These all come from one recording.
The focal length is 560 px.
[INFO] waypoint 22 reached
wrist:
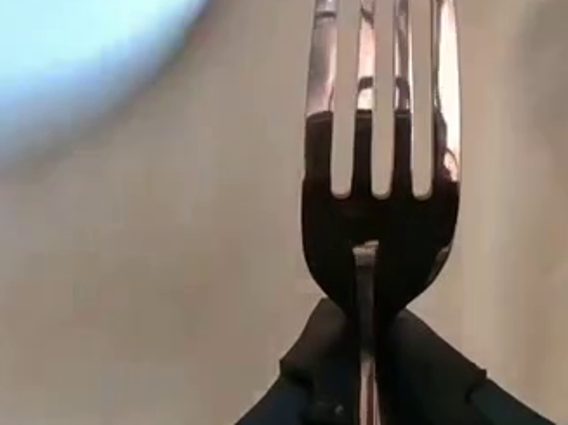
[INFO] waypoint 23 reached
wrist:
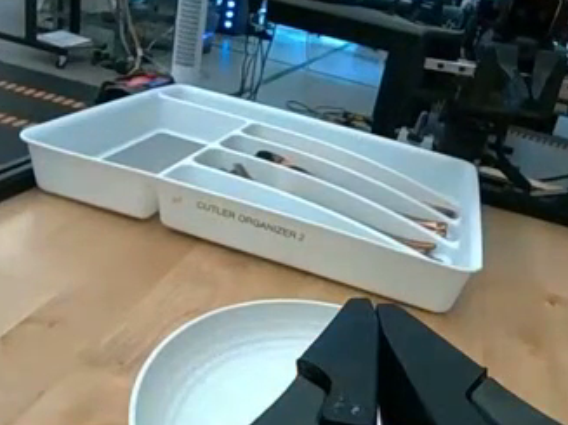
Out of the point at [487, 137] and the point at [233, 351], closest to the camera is the point at [233, 351].
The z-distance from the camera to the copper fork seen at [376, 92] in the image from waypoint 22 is 86 millimetres.
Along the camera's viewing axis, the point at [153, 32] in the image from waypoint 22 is 186 millimetres out.
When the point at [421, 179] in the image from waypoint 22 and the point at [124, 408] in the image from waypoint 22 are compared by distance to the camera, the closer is the point at [421, 179] in the image from waypoint 22.
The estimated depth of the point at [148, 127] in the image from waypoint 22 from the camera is 189 millimetres.
